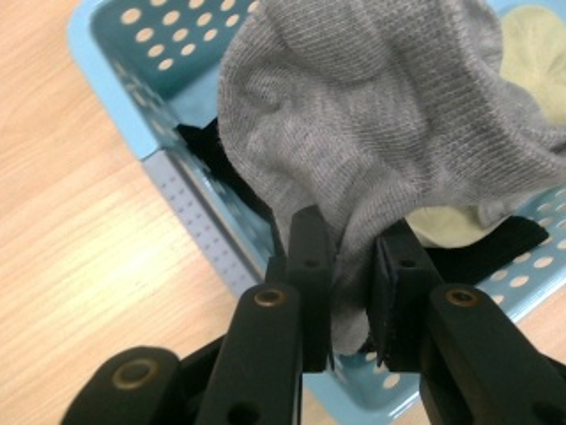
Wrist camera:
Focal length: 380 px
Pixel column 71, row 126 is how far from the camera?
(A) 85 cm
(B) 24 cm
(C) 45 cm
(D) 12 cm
B
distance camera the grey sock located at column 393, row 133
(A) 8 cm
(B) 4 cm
A
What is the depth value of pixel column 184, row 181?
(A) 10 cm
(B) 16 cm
B
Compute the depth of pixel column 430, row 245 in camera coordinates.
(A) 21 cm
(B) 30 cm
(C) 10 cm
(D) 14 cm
A
